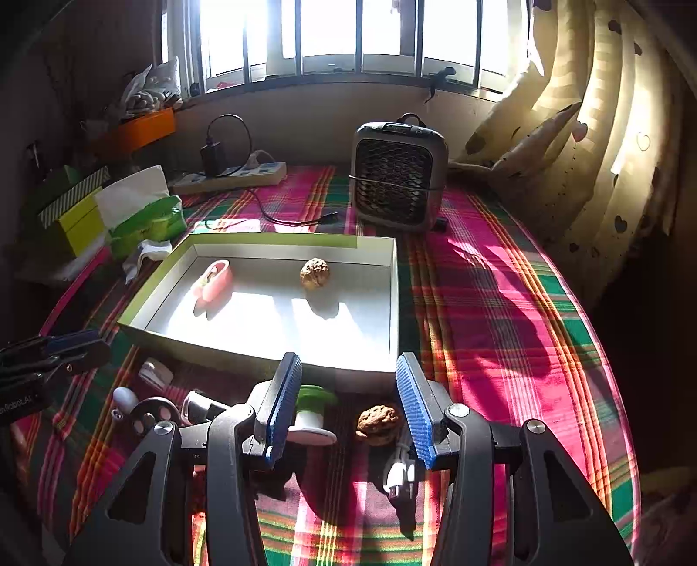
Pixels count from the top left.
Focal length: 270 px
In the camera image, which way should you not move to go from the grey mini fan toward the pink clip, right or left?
right
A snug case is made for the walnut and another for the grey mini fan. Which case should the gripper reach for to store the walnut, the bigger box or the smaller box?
the smaller box
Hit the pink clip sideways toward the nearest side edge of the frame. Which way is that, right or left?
left
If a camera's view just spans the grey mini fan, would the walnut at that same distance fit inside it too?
yes
